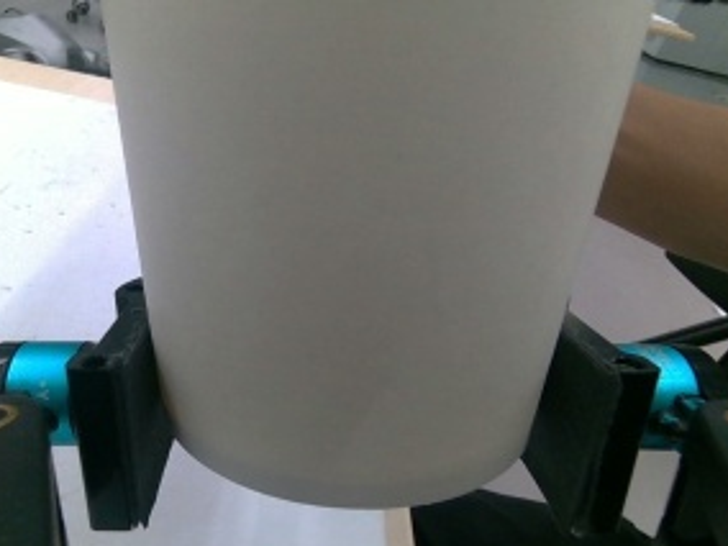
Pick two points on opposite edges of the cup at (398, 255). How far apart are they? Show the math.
True span ≈ 5.5 cm
Endpoints: (139, 255), (578, 255)
Span in the image = 578 − 139 = 439 px
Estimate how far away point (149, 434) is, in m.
0.08
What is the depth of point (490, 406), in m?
0.07
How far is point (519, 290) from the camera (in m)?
0.06
